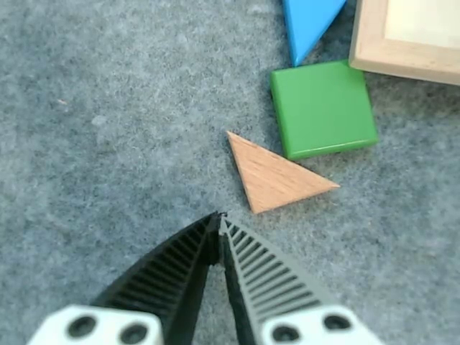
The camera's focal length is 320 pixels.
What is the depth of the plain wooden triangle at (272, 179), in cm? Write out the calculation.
True span: about 2.3 cm
Edge pixels: (256, 212), (283, 158)
Span in the image = sqrt((283 - 256)^2 + (212 - 158)^2) = 60 px
Distance = focal length * true span / span in the image = 320 * 2.3 / 60 = 12.3 cm
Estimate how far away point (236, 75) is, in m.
0.138
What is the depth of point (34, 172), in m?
0.141
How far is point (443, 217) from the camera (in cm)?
12.9
